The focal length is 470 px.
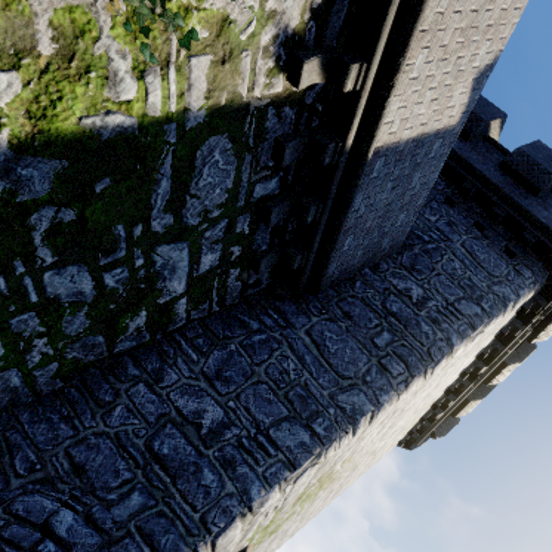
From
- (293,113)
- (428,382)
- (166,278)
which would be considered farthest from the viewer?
(428,382)

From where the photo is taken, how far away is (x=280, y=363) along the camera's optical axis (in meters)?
7.73

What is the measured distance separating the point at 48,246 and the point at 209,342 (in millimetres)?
3106

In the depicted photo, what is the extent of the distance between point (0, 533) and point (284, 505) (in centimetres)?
413

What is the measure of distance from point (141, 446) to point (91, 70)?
14.5ft

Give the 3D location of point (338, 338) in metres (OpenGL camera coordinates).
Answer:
(1.13, -1.14, -8.30)

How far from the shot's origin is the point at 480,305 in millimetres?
9613

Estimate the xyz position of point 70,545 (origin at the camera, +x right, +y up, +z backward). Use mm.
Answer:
(-2316, -3079, -5315)

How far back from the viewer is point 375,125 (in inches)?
256

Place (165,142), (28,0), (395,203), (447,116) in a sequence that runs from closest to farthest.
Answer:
(28,0)
(165,142)
(447,116)
(395,203)

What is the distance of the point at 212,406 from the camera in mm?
6990

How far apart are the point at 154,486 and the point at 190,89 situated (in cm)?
465

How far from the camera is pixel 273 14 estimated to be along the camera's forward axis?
5144 mm

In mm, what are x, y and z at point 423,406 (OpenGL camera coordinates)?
(4274, -3765, -12783)

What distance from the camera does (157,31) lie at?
456 centimetres

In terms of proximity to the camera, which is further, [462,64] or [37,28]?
[462,64]

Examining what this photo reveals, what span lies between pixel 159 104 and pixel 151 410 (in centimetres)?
399

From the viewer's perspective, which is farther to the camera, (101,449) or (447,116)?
(447,116)

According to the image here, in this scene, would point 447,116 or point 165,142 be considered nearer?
point 165,142

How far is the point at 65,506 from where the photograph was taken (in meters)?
5.70

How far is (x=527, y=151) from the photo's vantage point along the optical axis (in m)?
12.7

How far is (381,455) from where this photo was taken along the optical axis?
50.4 feet

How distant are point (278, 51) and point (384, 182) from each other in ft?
9.72
